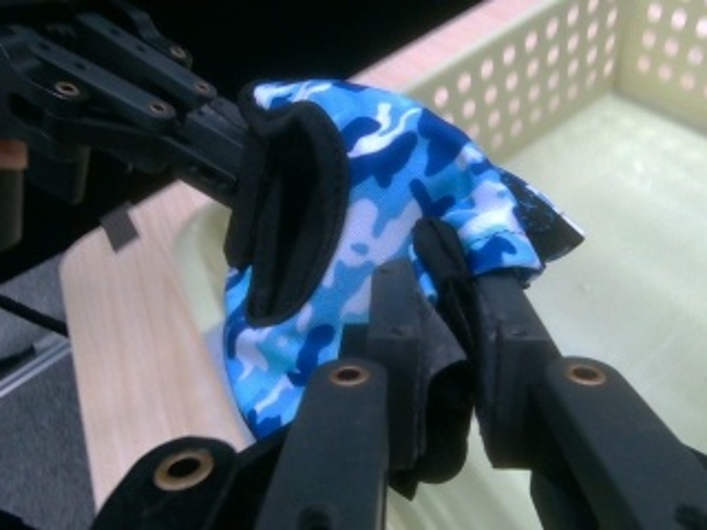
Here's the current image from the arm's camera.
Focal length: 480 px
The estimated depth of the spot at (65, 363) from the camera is 1212 millimetres.
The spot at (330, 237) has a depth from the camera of 103 millimetres.
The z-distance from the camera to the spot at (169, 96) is 175 millimetres.
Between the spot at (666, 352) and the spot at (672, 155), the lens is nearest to the spot at (666, 352).
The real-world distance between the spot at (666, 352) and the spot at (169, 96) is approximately 226 millimetres.
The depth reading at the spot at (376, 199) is 99 millimetres.
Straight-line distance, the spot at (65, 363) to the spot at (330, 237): 1327 millimetres.
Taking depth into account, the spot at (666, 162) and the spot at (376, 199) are 237 millimetres apart.
